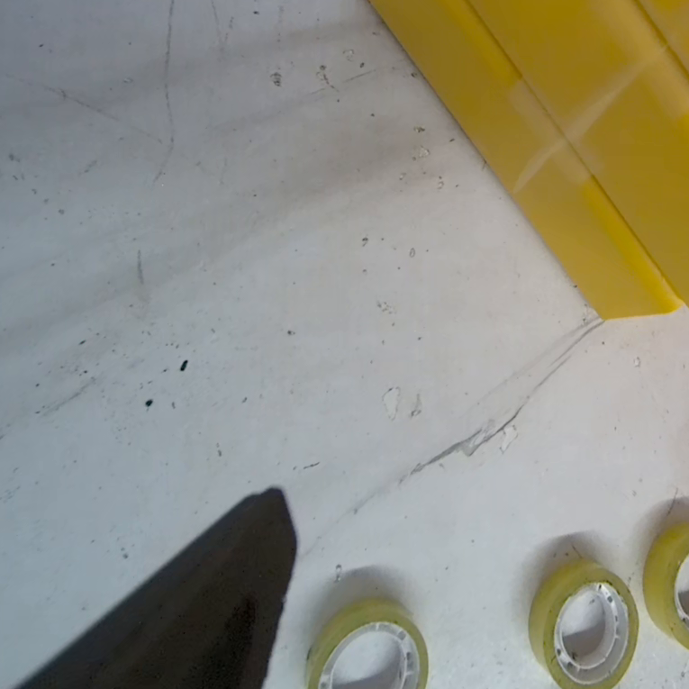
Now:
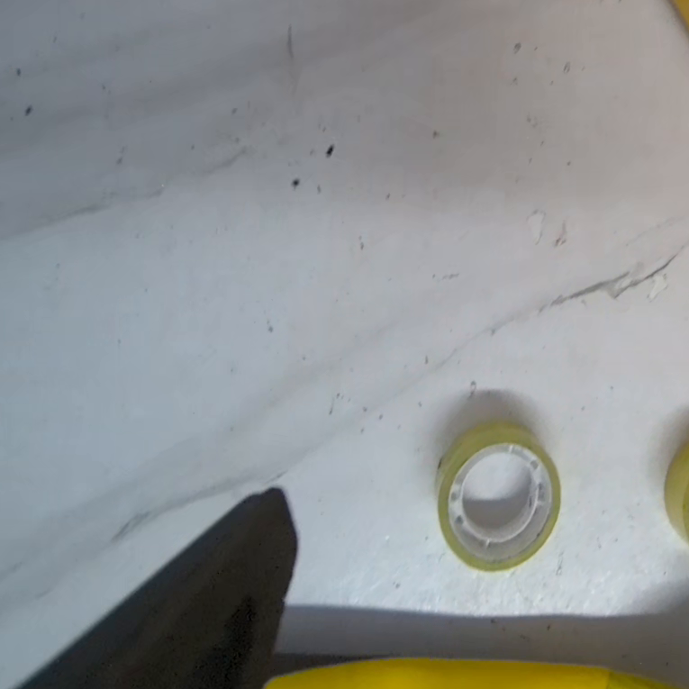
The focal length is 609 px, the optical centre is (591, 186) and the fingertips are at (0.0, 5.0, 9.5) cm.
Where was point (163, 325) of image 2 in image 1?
[4, 575]
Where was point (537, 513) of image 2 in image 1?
[406, 684]
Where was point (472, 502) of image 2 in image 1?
[342, 687]
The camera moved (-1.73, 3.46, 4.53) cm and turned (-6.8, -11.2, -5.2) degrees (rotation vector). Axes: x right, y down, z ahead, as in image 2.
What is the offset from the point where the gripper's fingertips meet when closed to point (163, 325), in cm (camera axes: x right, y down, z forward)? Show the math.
Match in image 1: (4, 575)
Lens distortion: small, but non-square pixels can throw off triangulation
Estimated depth ≈ 20.0 cm
Right of the camera ≈ -14.1 cm
Down from the camera ≈ 4.3 cm
From the fingertips = (right, down, depth) - fingertips = (-14.1, 4.3, 20.0) - (0.0, 5.0, 9.5) = (-14.1, -0.7, 10.5) cm
Between the fingers? no
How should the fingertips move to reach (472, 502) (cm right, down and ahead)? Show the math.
Match in image 1: (342, 687)
Lens distortion: small, but non-square pixels can throw off triangulation
Estimated depth ≈ 22.1 cm
Right of the camera ≈ -4.3 cm
Down from the camera ≈ 10.7 cm
From the fingertips = (right, down, depth) - fingertips = (-4.3, 10.7, 22.1) - (0.0, 5.0, 9.5) = (-4.3, 5.7, 12.6) cm
Between the fingers? no
